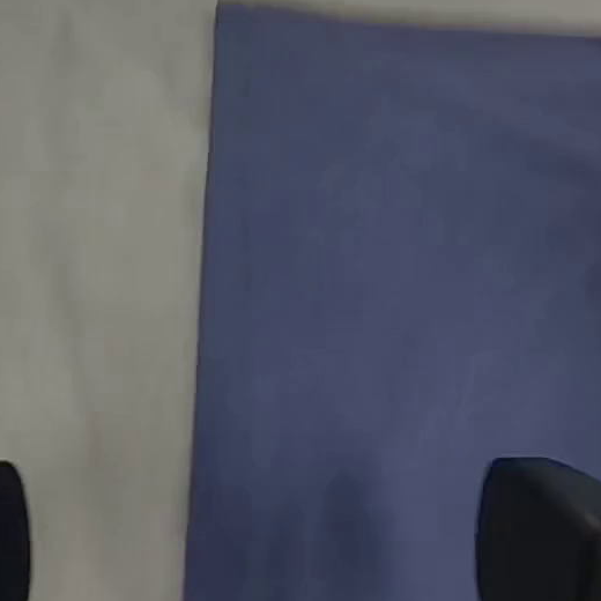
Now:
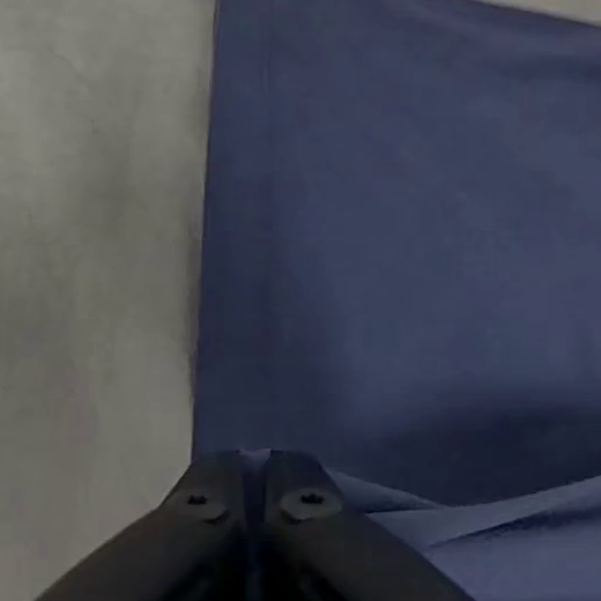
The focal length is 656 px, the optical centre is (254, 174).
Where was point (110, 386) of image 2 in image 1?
[195, 145]
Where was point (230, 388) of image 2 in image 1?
[255, 144]
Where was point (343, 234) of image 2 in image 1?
[306, 95]
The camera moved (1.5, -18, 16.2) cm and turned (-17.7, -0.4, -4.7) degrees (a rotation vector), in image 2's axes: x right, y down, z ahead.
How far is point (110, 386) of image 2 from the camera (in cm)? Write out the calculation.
Match in image 1: (195, 145)
Lens distortion: too large to triangulate
Depth by eye ≈ 16.7 cm
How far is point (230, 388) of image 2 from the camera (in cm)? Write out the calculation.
Match in image 1: (255, 144)
Lens distortion: too large to triangulate
Depth by eye ≈ 17.0 cm
